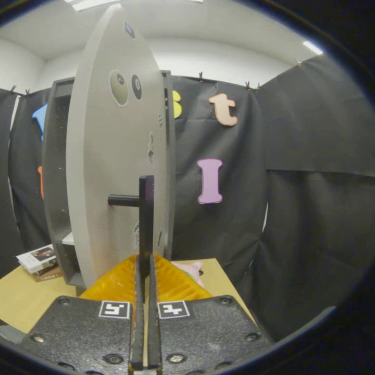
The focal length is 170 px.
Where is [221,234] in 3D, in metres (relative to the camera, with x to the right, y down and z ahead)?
(0.244, 0.352, 1.109)

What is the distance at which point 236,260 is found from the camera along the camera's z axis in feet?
3.84

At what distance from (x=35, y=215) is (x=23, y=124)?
0.78 metres

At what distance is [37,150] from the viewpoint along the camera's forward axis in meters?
0.76

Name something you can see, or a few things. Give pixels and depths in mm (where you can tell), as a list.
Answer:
- wooden table (17, 299)
- grey shoe cabinet (55, 172): 415 mm
- black handle (145, 208)
- shelf (67, 239): 447 mm

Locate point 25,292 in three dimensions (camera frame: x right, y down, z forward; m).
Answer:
(-0.658, 0.546, 0.337)

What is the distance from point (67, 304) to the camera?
4.6cm

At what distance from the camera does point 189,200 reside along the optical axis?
1.04 metres

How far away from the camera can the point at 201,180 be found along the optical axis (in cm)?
103.9

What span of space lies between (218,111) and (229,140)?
229 mm

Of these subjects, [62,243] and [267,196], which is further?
[267,196]

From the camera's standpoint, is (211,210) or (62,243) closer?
(62,243)

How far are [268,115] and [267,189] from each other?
0.58m

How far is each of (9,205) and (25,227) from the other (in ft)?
0.72

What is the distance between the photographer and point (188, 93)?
97.6 cm

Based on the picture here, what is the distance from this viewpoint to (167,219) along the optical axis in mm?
488

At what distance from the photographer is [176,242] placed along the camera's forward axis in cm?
105.5

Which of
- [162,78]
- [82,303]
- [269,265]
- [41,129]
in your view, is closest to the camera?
[82,303]
